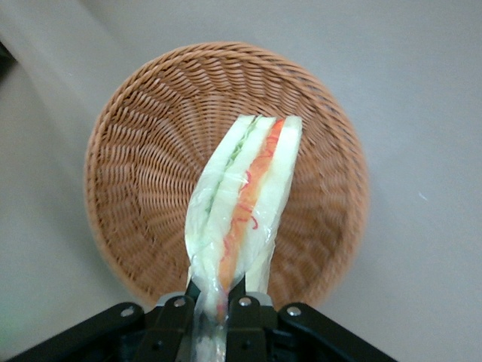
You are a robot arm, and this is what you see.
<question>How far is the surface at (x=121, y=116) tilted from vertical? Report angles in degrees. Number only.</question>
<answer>31</answer>
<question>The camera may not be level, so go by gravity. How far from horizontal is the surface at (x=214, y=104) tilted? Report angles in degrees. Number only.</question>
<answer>1</answer>
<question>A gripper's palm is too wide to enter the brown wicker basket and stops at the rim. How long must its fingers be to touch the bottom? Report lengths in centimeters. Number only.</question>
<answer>4</answer>
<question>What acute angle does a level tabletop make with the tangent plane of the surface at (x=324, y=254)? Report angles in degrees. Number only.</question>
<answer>63</answer>
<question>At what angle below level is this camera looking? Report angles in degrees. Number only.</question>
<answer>77</answer>
